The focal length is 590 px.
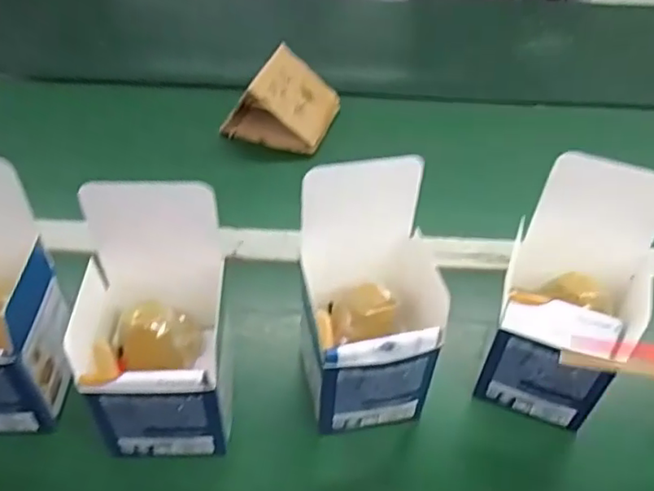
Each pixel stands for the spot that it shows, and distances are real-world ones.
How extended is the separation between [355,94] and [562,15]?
13.20 inches

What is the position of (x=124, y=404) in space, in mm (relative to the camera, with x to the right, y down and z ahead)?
(-125, 98, 369)

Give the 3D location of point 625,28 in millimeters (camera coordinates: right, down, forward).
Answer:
(455, -329, 897)

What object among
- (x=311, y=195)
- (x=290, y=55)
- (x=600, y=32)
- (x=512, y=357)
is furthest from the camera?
(x=600, y=32)

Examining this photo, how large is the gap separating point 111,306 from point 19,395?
8.3 cm

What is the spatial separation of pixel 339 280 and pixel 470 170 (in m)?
0.606

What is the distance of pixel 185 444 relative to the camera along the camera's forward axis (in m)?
0.414

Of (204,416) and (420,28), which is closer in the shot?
(204,416)

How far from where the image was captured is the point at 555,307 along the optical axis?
416 mm

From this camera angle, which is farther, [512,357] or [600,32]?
[600,32]

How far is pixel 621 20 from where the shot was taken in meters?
0.897

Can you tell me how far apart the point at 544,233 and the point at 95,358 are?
321 millimetres

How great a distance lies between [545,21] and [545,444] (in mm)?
686

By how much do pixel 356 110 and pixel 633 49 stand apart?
1.409ft

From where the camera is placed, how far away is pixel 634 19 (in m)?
0.897

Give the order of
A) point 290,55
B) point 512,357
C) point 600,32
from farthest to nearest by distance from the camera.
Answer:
point 600,32
point 290,55
point 512,357

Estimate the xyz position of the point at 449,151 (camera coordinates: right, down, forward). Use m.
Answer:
(0.197, -0.150, 0.948)

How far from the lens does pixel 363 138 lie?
0.920m

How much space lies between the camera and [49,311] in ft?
1.367

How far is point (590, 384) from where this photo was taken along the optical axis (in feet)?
1.325

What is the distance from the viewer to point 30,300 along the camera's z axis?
15.40 inches

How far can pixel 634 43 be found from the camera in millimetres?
896
